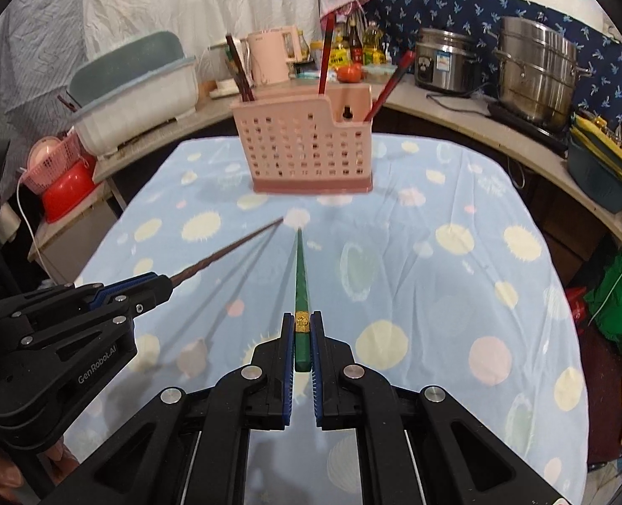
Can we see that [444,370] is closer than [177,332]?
Yes

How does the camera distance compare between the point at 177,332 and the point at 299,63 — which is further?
the point at 299,63

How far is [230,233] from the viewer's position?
33.2 cm

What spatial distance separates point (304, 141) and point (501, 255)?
0.285 metres

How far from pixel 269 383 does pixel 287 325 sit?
0.124 feet

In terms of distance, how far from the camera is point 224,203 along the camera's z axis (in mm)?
383

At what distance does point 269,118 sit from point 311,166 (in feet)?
0.288

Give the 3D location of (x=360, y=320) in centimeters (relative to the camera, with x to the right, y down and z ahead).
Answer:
(4.5, 6.2, 23.1)

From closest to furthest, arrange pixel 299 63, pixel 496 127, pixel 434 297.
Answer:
pixel 434 297 → pixel 496 127 → pixel 299 63

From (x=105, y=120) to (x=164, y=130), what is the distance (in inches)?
7.15

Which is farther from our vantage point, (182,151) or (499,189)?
(182,151)

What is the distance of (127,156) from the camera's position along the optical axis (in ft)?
1.629

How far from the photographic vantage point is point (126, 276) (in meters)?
0.295

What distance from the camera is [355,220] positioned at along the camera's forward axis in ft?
1.060

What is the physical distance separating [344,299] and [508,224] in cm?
25.7

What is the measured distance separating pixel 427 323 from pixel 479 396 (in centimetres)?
8.7

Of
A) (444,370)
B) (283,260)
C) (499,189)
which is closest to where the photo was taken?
(444,370)

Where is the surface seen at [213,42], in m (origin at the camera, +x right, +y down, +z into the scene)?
(-0.368, -0.817, 0.713)

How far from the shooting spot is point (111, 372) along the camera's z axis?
0.070 metres

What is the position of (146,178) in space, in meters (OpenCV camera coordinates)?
(-0.447, -0.207, 0.591)

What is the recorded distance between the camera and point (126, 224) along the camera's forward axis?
0.381 m

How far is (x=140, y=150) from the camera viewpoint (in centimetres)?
50.4

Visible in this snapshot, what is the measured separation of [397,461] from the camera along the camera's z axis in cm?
4.1
